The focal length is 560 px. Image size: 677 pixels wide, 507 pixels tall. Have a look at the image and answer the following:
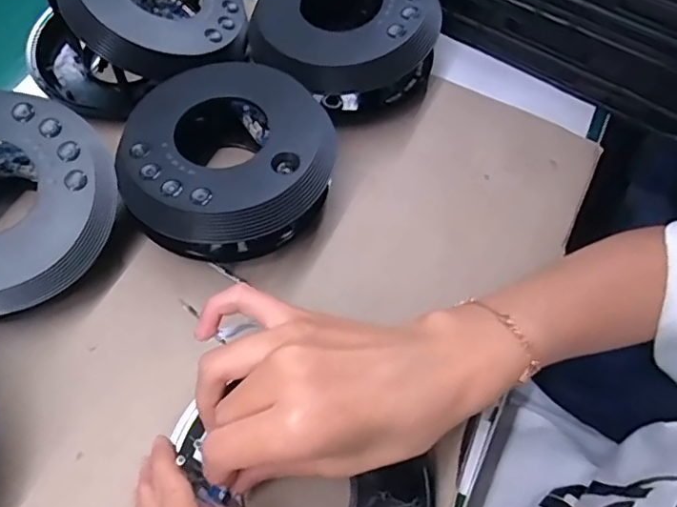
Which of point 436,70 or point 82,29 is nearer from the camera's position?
point 82,29

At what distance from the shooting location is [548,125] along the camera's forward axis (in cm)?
40.8

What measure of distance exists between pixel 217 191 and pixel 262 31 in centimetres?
13.1

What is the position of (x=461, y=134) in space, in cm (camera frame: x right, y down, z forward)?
(8.7, -8.5, 40.2)

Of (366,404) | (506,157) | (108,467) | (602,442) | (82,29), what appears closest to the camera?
(366,404)

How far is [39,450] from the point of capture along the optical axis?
286mm

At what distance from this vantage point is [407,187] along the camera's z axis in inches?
15.11

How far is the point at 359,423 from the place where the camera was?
22.3 centimetres

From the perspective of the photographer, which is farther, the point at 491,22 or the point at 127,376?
the point at 491,22

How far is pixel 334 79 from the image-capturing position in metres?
0.354

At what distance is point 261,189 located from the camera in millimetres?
294

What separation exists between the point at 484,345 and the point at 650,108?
0.250m

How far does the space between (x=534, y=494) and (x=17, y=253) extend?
0.372 meters

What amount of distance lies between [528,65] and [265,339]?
31.3 centimetres

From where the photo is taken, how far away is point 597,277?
31.5 centimetres

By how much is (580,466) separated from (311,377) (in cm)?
28.6

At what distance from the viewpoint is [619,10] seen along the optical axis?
0.364 m

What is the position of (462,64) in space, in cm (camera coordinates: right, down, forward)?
(9.4, -14.5, 43.2)

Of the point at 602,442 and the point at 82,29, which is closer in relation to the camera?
the point at 82,29

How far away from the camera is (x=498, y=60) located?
43.6 centimetres

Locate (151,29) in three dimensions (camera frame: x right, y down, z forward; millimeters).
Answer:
(-120, -144, 344)

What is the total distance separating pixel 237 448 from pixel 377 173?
0.716ft

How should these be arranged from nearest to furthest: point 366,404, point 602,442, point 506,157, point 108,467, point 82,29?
point 366,404 → point 108,467 → point 82,29 → point 506,157 → point 602,442
